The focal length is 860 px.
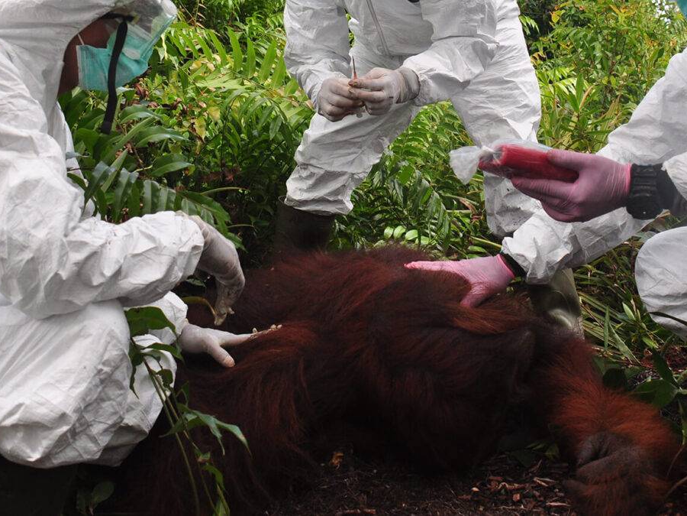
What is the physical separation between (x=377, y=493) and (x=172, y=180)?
1718 mm

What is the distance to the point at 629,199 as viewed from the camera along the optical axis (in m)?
2.28

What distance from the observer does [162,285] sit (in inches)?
69.0

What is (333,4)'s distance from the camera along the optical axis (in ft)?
10.4

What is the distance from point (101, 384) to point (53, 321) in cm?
15

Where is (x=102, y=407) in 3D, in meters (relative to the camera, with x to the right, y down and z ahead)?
(-0.48, 0.30, 1.73)

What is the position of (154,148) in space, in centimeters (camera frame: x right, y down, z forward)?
(-76, -44, 346)

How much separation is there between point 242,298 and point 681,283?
1.28 metres

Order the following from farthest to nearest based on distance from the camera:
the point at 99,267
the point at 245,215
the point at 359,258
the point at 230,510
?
the point at 245,215, the point at 359,258, the point at 230,510, the point at 99,267

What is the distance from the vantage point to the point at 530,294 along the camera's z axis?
9.79 feet

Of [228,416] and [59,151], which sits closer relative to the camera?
[59,151]

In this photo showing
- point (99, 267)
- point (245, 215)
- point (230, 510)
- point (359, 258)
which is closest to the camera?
point (99, 267)

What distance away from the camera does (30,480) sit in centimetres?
175

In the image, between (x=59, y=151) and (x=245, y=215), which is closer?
(x=59, y=151)

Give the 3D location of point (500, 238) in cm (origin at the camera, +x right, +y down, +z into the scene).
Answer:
(68, -8, 371)

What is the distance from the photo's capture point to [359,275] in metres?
2.32

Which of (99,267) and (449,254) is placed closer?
(99,267)

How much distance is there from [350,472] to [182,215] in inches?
31.7

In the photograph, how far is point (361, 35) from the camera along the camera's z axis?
3286mm

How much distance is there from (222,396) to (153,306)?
1.12ft

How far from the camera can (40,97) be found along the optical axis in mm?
1870

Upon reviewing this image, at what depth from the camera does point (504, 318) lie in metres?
2.18

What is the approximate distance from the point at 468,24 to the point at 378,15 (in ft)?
1.19
